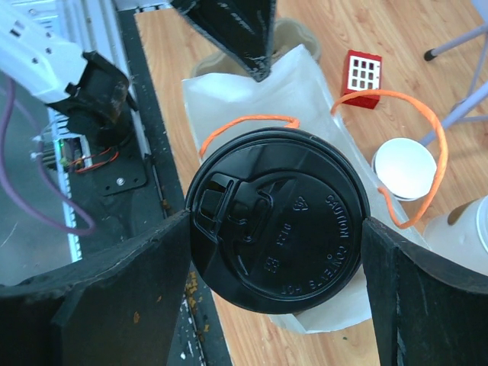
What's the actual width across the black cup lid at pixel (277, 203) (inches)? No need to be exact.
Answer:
3
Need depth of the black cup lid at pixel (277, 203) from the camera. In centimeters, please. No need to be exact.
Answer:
14
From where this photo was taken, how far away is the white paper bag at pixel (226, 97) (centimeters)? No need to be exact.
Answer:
27
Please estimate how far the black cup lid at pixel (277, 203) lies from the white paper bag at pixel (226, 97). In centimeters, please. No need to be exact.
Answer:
15
